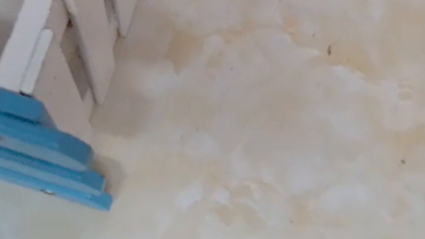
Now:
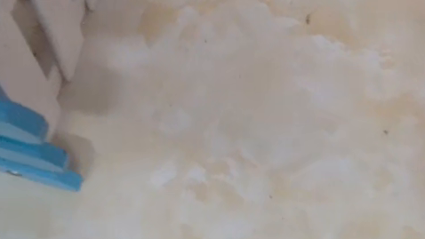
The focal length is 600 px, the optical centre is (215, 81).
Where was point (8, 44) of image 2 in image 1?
[57, 76]
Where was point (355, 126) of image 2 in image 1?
[373, 155]
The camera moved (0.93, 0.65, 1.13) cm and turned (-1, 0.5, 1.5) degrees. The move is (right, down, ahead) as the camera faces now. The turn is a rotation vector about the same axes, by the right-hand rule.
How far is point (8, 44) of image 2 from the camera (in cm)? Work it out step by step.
In image 1: (57, 76)
Lens distortion: small
Corrected for the turn = (57, 76) rotated by (1, -0.5, -1.5) degrees = (51, 70)
Disparity in x = 51 - 8 = 43 px
Pixels from centre = 51 - 215 = -164 px
Depth = (focal length × move right - pixels from centre × move ahead) / disparity = (600 × 0.93 - (-164) × 1.13) / 43 = (558 - (-185.32)) / 43 = 743.32 / 43 = 17.3 cm
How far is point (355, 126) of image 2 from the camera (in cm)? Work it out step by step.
In image 1: (373, 155)
Lens distortion: small, but non-square pixels can throw off triangulation
Estimated depth ≈ 26.5 cm
